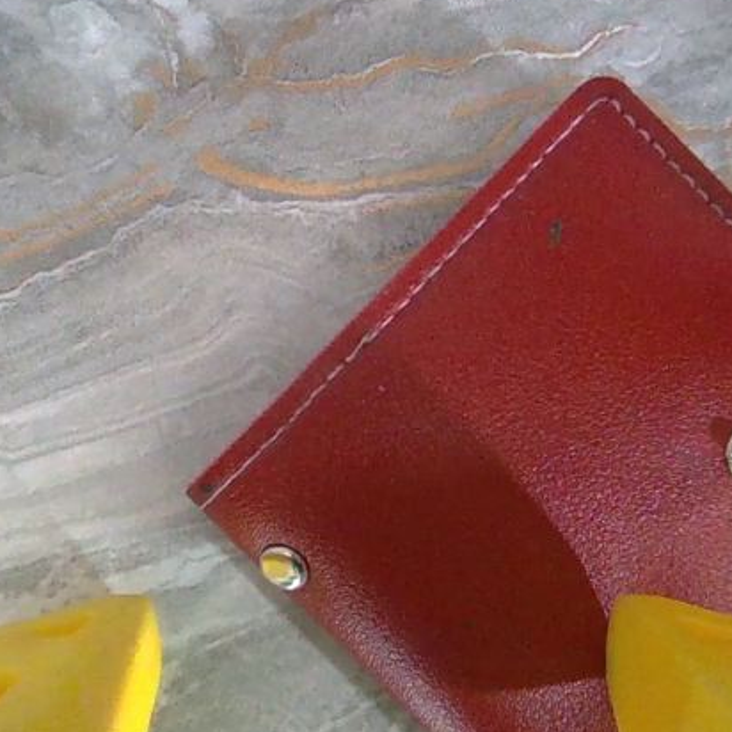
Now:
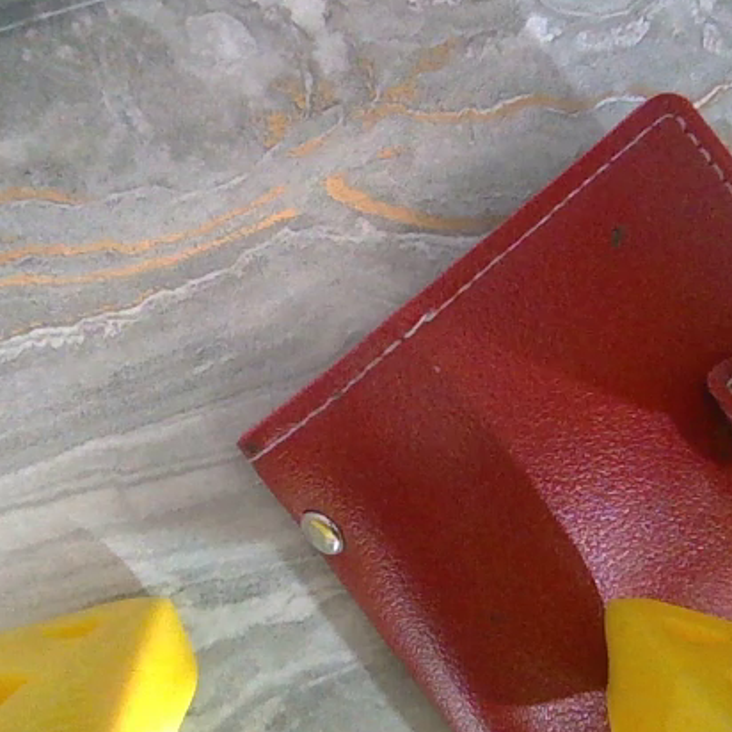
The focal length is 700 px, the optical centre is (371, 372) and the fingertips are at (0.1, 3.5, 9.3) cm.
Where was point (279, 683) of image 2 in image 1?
[176, 647]
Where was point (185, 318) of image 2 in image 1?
[64, 298]
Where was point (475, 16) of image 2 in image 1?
out of view
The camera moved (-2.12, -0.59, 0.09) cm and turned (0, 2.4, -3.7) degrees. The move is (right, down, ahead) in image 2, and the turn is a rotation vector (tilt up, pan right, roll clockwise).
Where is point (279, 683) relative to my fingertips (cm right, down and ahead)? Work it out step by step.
In image 1: (176, 647)
Lens distortion: small
Without the rotation = (176, 647) rotated by (0, -2.4, 3.7) degrees = (126, 636)
Parallax in x = 126 - 279 = -153 px
Pixels from centre = 126 - 371 = -245 px
Depth = (focal length * move right - pixels from centre * move ahead) / parallax = (700 * (-2.12) - (-245) * 0.09) / (-153) = (-1484 - (-22.05)) / (-153) = -1461.95 / (-153) = 9.6 cm
Right of the camera = (x - centre x) * depth / focal length = (279 - 371) * 9.6 / 700 = -1.3 cm
Down from the camera = (y - centre y) * depth / focal length = (683 - 372) * 9.6 / 700 = 4.3 cm
Offset = (right, down, depth) - fingertips = (-1.3, 4.3, 9.6) - (0.1, 3.5, 9.3) = (-1.4, 0.8, 0.3) cm
Would closing now pinch that exact spot? yes
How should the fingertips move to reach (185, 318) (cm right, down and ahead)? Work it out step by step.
In image 1: (64, 298)
Lens distortion: small
Without the rotation = (64, 298) rotated by (0, -2.4, 3.7) degrees = (34, 276)
Parallax in x = 34 - 185 = -151 px
Pixels from centre = 34 - 371 = -337 px
Depth = (focal length * move right - pixels from centre * move ahead) / parallax = (700 * (-2.12) - (-337) * 0.09) / (-151) = (-1484 - (-30.33)) / (-151) = -1453.67 / (-151) = 9.6 cm
Right of the camera = (x - centre x) * depth / focal length = (185 - 371) * 9.6 / 700 = -2.6 cm
Down from the camera = (y - centre y) * depth / focal length = (318 - 372) * 9.6 / 700 = -0.7 cm
Offset = (right, down, depth) - fingertips = (-2.6, -0.7, 9.6) - (0.1, 3.5, 9.3) = (-2.7, -4.2, 0.3) cm
Would closing now pinch that exact spot? no
